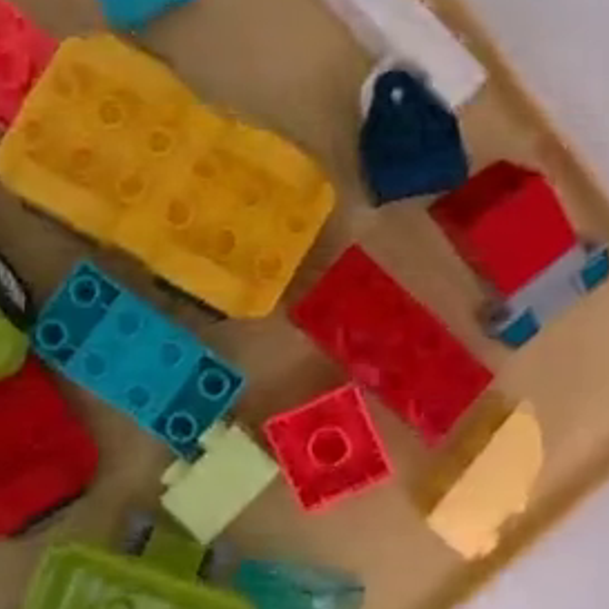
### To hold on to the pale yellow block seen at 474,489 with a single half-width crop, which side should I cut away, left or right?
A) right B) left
B

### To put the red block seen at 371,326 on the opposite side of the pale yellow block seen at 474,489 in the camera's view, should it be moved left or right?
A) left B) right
B

